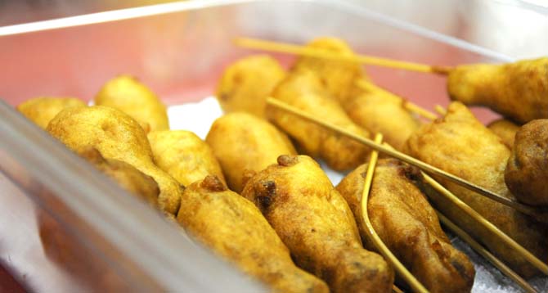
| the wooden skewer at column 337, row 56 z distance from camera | 55 centimetres. |
